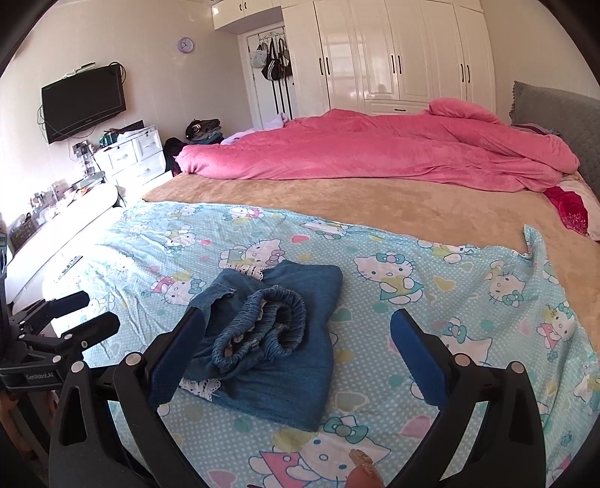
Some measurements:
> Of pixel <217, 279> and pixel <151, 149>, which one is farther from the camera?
Pixel <151, 149>
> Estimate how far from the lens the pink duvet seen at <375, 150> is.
26.0 in
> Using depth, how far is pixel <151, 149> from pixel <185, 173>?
31.5 in
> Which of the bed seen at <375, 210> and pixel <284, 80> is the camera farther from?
Pixel <284, 80>
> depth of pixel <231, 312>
10.2 in
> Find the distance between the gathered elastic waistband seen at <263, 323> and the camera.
9.3 in
